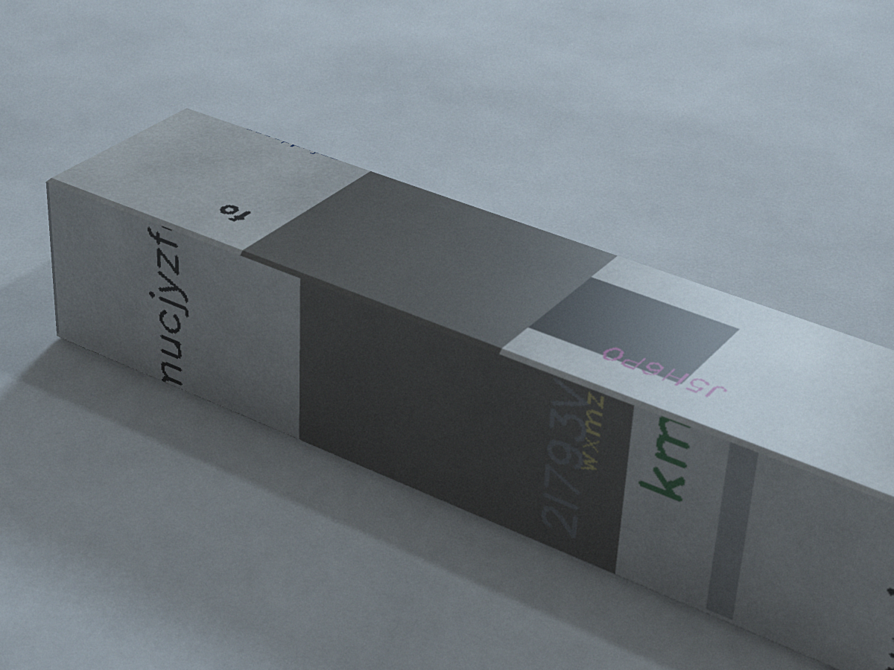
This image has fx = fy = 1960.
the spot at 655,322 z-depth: 354 mm
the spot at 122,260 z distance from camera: 389 mm
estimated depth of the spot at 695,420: 327 mm
